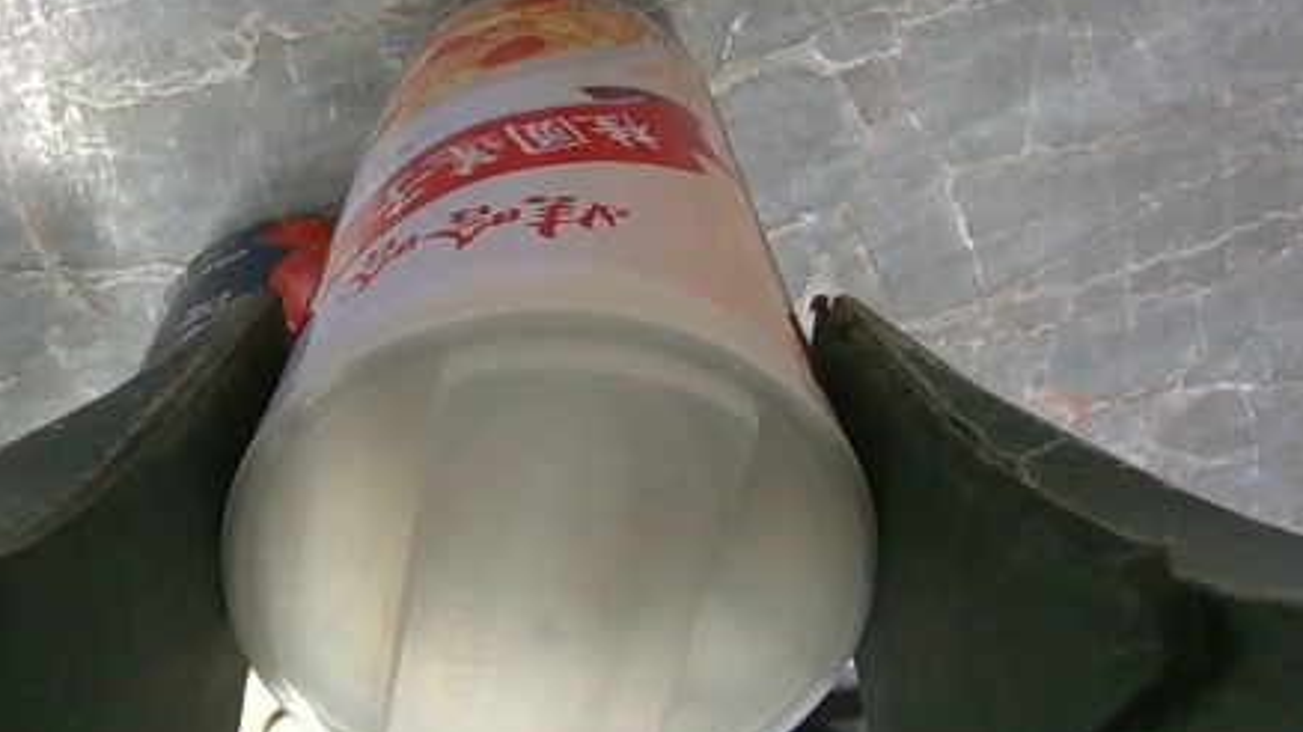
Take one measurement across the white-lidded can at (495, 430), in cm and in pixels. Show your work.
True size ≈ 6.1 cm
Edge pixels: (223, 539), (790, 314)
Size in pixels = √((790 - 223)² + (539 - 314)²) = 610 px
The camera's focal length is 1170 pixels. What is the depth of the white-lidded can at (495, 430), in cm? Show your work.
Depth = focal length · true size / size in pixels = 1170 · 6.1 / 610 = 11.7 cm
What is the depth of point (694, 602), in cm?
11.0
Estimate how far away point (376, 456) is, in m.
0.109
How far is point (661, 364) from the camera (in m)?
0.106
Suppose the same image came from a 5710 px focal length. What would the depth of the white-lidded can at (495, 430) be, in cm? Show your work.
Depth = focal length · true size / size in pixels = 5710 · 6.1 / 610 = 57.1 cm
